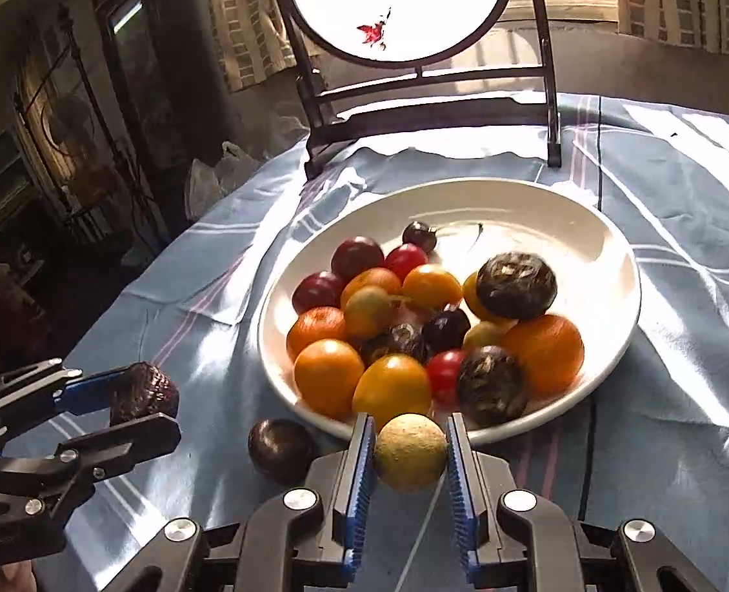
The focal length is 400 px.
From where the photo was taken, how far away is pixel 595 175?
367 mm

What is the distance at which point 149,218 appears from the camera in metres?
2.082

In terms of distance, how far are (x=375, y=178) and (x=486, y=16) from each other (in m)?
0.263

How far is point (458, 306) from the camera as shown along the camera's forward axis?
242mm

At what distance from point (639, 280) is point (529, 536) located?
19.0 centimetres

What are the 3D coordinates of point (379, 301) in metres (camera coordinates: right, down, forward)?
(0.008, 0.003, 0.223)

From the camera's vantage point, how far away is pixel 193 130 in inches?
59.43

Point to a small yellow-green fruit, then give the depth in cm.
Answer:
[410,452], 10.7 cm

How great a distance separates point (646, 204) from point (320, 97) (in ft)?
1.526

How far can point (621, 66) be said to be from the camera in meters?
0.766

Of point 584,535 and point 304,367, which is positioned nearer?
point 584,535

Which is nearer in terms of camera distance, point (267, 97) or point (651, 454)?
point (651, 454)

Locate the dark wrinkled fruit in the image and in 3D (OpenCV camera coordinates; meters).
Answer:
(144, 399), at (-0.100, 0.044, 0.154)

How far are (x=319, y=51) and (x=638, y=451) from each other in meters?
1.434

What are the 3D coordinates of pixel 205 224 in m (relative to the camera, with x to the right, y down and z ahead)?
(-0.226, -0.103, 0.526)

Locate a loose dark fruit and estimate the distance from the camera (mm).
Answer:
(281, 449), 199 mm

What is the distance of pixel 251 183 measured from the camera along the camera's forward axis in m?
0.591

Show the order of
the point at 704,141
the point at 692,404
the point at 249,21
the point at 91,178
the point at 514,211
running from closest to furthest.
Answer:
1. the point at 692,404
2. the point at 514,211
3. the point at 704,141
4. the point at 249,21
5. the point at 91,178

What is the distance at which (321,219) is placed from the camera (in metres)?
0.426

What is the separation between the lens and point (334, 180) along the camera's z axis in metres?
0.515
